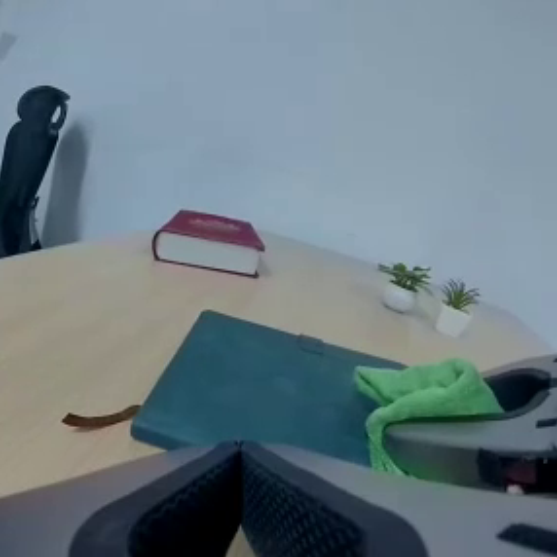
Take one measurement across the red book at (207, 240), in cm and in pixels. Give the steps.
Physical size ≈ 16.8 cm
Endpoints: (156, 232), (264, 251)
Size in pixels = √((264 - 156)² + (251 - 232)²) = 110 px
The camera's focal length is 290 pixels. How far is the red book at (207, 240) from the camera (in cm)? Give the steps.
Distance = focal length × physical size / size in pixels = 290 × 16.8 / 110 = 44.3 cm
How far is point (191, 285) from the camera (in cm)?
39.2
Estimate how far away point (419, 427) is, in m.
0.14
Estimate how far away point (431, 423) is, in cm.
13.3
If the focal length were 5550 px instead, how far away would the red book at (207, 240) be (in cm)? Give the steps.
Distance = focal length × physical size / size in pixels = 5550 × 16.8 / 110 = 847.6 cm
